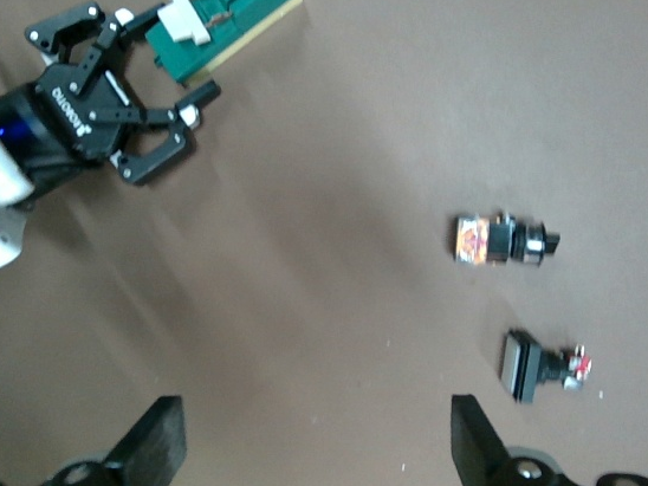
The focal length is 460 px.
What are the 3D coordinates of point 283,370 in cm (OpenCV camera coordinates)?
(-3.8, 11.9, 42.8)

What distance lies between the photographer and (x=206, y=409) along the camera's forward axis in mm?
452

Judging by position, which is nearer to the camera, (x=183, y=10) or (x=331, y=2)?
(x=183, y=10)

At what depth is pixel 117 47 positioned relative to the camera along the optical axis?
0.382m

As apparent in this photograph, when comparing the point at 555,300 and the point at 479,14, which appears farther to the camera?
the point at 555,300

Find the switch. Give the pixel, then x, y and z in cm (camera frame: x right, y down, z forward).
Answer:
(183, 18), at (-10.2, -16.4, 33.7)

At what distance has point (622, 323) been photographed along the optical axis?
35.8 cm

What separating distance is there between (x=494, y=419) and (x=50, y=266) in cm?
44.5

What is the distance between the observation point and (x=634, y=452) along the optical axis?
1.226 ft

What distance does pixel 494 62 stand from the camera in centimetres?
34.6

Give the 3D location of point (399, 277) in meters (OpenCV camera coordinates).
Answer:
(0.065, 0.029, 0.390)

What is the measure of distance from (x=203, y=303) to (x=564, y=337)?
319mm

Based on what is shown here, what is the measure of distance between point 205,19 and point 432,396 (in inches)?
14.24

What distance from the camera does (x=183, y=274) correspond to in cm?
43.2

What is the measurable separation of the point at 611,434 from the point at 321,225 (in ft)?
1.006

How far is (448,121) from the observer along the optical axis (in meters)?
0.360

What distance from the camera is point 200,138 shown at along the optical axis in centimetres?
40.7
